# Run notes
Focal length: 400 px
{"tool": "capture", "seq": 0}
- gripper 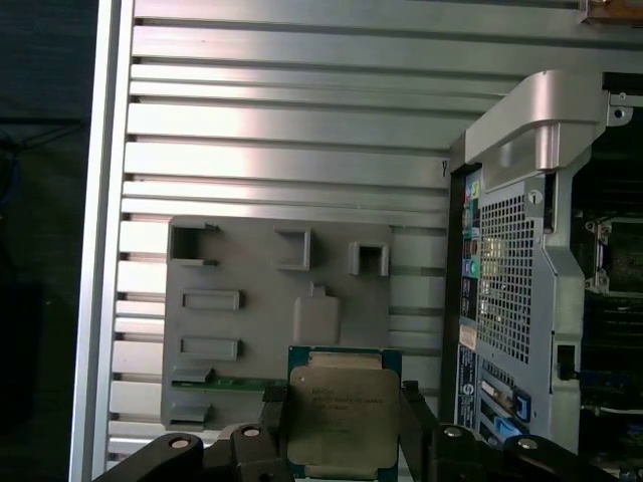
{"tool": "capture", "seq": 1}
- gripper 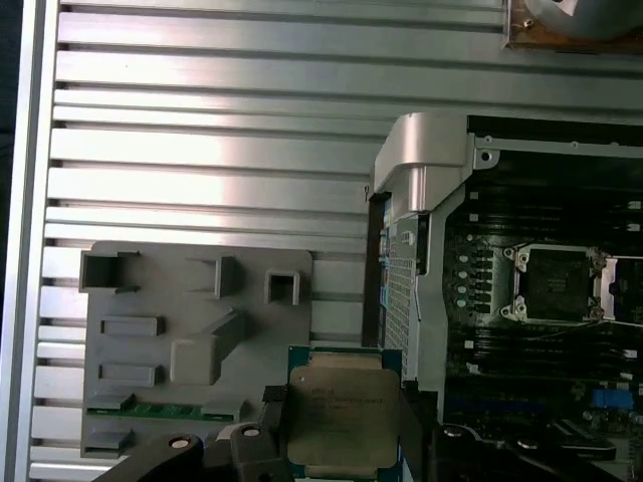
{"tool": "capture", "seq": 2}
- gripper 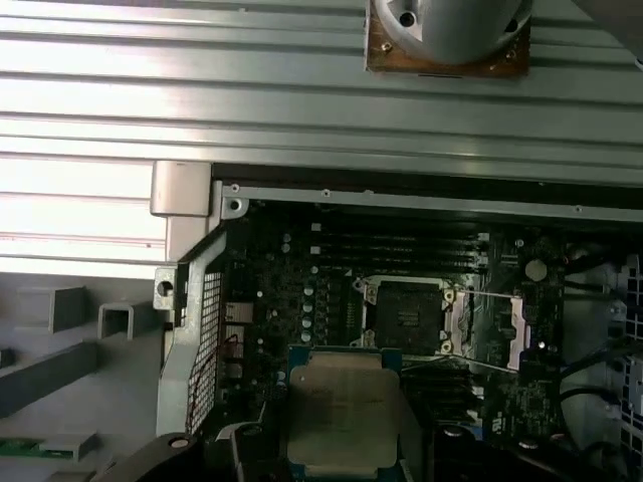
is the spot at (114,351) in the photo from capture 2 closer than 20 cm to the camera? nope
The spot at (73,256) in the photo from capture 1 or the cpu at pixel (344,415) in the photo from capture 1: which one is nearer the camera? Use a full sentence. That's the cpu at pixel (344,415) in the photo from capture 1.
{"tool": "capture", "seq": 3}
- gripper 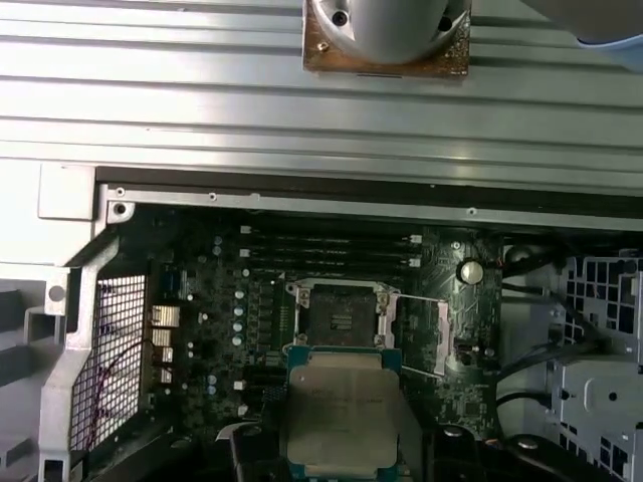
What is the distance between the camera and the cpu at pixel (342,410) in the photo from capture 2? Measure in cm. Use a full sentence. The camera is 15.1 cm from the cpu at pixel (342,410) in the photo from capture 2.
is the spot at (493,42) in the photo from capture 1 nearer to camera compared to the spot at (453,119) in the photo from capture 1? nope
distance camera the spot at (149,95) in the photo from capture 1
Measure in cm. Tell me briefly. The depth is 40.1 cm.
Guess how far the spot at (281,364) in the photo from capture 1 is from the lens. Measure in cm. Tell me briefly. It's 38.6 cm away.
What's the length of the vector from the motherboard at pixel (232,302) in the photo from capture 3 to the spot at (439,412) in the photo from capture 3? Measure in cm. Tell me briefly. Straight line: 21.0 cm.
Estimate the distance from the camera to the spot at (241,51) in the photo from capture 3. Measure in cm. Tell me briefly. 38.8 cm.
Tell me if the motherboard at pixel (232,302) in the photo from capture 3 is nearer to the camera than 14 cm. nope
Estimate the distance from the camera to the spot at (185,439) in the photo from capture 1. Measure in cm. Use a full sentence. The spot at (185,439) in the photo from capture 1 sits about 10.4 cm away.
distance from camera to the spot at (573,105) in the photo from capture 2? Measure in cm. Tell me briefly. Roughly 39.0 cm.
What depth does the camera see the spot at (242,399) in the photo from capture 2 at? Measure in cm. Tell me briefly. It's about 35.6 cm away.
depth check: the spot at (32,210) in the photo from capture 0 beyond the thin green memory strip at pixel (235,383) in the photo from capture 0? yep
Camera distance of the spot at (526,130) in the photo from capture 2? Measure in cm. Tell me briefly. It's 39.0 cm away.
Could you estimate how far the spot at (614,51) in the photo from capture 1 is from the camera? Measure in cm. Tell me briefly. That's 39.5 cm.
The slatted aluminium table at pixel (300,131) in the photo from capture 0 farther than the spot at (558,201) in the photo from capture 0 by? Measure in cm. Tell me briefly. 16.0 cm, approximately.
